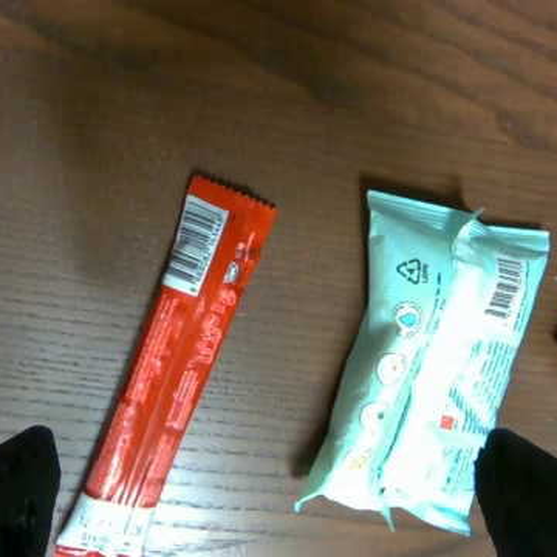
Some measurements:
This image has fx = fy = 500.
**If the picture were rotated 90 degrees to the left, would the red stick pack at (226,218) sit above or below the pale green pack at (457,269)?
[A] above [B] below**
B

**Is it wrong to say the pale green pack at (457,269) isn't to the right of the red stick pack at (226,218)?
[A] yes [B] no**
A

